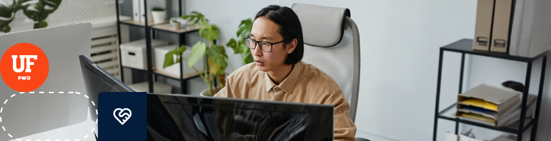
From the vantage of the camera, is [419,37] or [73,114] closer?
[73,114]

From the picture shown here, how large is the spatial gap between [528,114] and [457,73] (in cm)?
38

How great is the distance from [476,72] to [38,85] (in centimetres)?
195

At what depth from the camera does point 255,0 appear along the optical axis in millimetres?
2787

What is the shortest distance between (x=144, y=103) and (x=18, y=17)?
2478mm

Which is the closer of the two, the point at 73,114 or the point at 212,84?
the point at 73,114

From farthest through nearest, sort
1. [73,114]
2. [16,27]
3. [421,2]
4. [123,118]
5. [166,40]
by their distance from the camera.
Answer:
[166,40]
[16,27]
[421,2]
[73,114]
[123,118]

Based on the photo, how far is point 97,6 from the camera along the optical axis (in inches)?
124

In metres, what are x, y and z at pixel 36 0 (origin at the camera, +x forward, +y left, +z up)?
(2.78, 1.51, 0.44)

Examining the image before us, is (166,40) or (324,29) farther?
(166,40)

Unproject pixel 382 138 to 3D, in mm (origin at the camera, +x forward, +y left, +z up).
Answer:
(2623, -639, -402)

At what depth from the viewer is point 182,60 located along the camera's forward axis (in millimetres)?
2949

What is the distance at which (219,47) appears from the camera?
2.84m

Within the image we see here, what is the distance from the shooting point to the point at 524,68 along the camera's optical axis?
2.07 m

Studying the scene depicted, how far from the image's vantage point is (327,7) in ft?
5.24

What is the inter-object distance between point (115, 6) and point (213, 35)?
0.94 metres

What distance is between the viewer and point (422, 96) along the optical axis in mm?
2395

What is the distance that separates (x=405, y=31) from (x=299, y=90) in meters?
1.27

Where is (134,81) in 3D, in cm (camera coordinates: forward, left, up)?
(353, 112, -9)

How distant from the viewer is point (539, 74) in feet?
6.77

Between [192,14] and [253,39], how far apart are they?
205 cm

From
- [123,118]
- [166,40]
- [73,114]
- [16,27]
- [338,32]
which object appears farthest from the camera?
[166,40]

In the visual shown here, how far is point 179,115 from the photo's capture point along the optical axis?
752 mm
